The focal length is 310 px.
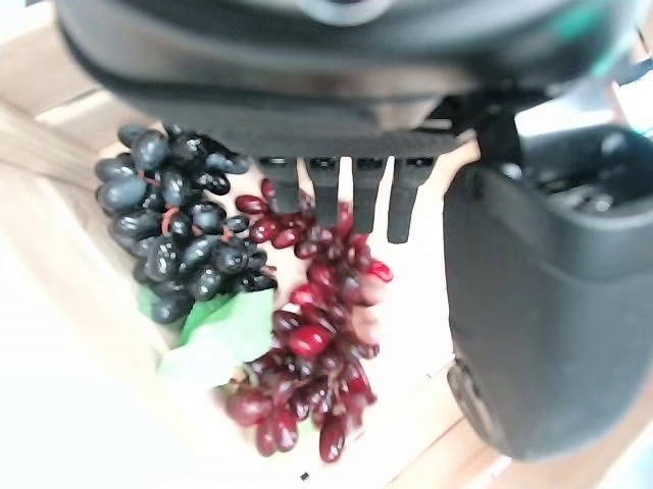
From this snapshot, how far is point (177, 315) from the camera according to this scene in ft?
0.70

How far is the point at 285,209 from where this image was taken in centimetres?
14.3

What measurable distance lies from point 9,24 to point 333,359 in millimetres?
238

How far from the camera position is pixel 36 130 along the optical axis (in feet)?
0.56

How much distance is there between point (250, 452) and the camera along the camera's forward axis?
0.780 feet

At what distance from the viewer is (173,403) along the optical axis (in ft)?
0.63

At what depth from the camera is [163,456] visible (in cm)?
16.5

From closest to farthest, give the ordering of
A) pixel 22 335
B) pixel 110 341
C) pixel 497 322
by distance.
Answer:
pixel 497 322 → pixel 22 335 → pixel 110 341

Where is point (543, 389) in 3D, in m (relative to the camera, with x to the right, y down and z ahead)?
(0.053, 0.036, 0.081)

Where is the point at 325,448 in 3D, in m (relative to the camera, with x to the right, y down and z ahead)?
(-0.010, 0.139, 0.222)

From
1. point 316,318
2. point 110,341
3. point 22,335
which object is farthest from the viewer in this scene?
point 316,318

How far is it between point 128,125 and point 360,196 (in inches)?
7.09

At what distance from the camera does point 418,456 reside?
284 mm

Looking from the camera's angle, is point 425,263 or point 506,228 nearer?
point 506,228

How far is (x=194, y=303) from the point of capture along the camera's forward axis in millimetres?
217

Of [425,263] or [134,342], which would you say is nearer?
[134,342]

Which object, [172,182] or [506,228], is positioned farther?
[172,182]

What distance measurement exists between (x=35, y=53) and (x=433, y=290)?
0.32 meters

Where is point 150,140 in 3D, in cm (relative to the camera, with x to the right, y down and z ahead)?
(-11.7, -7.0, 19.2)

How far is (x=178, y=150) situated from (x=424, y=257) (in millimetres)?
230

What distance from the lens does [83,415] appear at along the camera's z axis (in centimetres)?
14.0

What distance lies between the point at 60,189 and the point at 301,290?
0.16m

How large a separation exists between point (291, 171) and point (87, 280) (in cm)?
14.7
